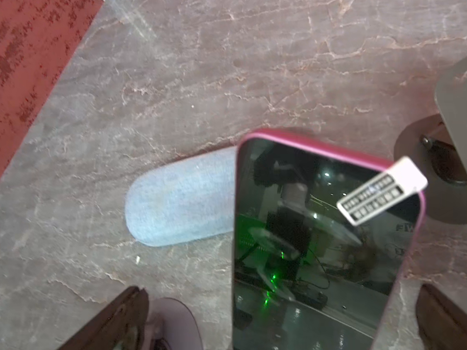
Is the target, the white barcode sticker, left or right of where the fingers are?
right
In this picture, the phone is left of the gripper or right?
right
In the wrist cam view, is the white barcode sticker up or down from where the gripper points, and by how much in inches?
up 1.2
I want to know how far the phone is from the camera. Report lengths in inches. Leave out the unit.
4.7
